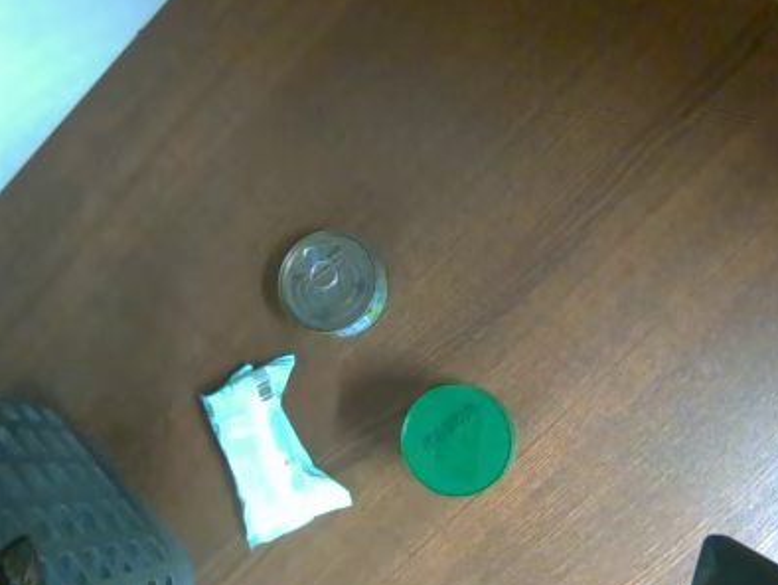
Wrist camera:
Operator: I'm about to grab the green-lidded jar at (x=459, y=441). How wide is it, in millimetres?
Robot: About 67 mm
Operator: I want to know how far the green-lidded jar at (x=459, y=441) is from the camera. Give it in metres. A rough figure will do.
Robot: About 0.37 m
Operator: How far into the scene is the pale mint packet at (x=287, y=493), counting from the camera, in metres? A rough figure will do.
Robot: About 0.45 m
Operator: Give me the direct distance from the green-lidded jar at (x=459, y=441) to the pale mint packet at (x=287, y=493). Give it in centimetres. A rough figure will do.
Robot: About 14 cm
